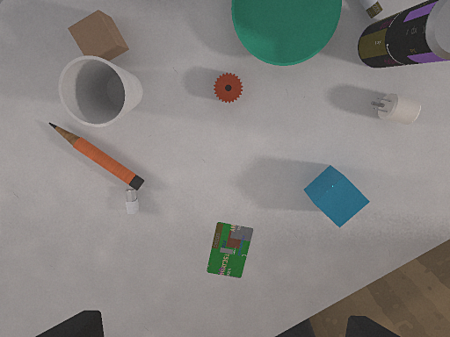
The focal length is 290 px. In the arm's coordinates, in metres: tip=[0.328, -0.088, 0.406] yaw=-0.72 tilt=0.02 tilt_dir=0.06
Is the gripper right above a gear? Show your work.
Gear: at (231, 82)
Going straight down, the gripper lands at: (224, 146)
Gap right in the picture ≈ 0.008 m
Gap up in the picture ≈ 0.082 m
Picture right, in the arm's axes = (cos(yaw), sin(yaw)) = (cos(-0.72), sin(-0.72)) = (0.752, -0.659)
Picture up, in the arm's axes = (-sin(yaw), cos(yaw)) = (0.659, 0.752)
Move = gap right × picture right + gap up × picture up = 0.008 × (0.752, -0.659) + 0.082 × (0.659, 0.752) = (0.060, 0.056) m
New position = tip + move = (0.328, -0.088) + (0.060, 0.056) = (0.388, -0.032) m
Distance to move = √(0.060² + 0.056²) = 0.082 m
Lined up (within 0.02 m)? 0.082 ≥ 0.02, so no
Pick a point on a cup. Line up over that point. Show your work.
Cup: at (97, 90)
Going straight down, the gripper lands at: (224, 146)
Gap right in the picture ≈ -0.151 m
Gap up in the picture ≈ 0.069 m
Picture right, in the arm's axes = (cos(yaw), sin(yaw)) = (cos(-0.72), sin(-0.72)) = (0.752, -0.659)
Picture up, in the arm's axes = (-sin(yaw), cos(yaw)) = (0.659, 0.752)
Move = gap right × picture right + gap up × picture up = -0.151 × (0.752, -0.659) + 0.069 × (0.659, 0.752) = (-0.068, 0.151) m
New position = tip + move = (0.328, -0.088) + (-0.068, 0.151) = (0.260, 0.063) m
Distance to move = √((-0.068)² + 0.151²) = 0.166 m
Lined up already (within 0.02 m)? 0.166 ≥ 0.02, so no
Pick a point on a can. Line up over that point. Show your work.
Can: at (408, 37)
Going straight down, the gripper lands at: (224, 146)
Gap right in the picture ≈ 0.160 m
Gap up in the picture ≈ 0.123 m
Picture right, in the arm's axes = (cos(yaw), sin(yaw)) = (cos(-0.72), sin(-0.72)) = (0.752, -0.659)
Picture up, in the arm's axes = (-sin(yaw), cos(yaw)) = (0.659, 0.752)
Move = gap right × picture right + gap up × picture up = 0.160 × (0.752, -0.659) + 0.123 × (0.659, 0.752) = (0.201, -0.013) m
New position = tip + move = (0.328, -0.088) + (0.201, -0.013) = (0.529, -0.101) m
Distance to move = √(0.201² + (-0.013)²) = 0.201 m
Lined up already (within 0.02 m)? 0.201 ≥ 0.02, so no
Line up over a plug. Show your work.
Plug: at (132, 202)
Going straight down, the gripper lands at: (224, 146)
Gap right in the picture ≈ -0.124 m
Gap up in the picture ≈ -0.077 m
Picture right, in the arm's axes = (cos(yaw), sin(yaw)) = (cos(-0.72), sin(-0.72)) = (0.752, -0.659)
Picture up, in the arm's axes = (-sin(yaw), cos(yaw)) = (0.659, 0.752)
Move = gap right × picture right + gap up × picture up = -0.124 × (0.752, -0.659) + (-0.077) × (0.659, 0.752) = (-0.144, 0.024) m
New position = tip + move = (0.328, -0.088) + (-0.144, 0.024) = (0.184, -0.064) m
Distance to move = √((-0.144)² + 0.024²) = 0.146 m
Lined up already (within 0.02 m)? 0.146 ≥ 0.02, so no
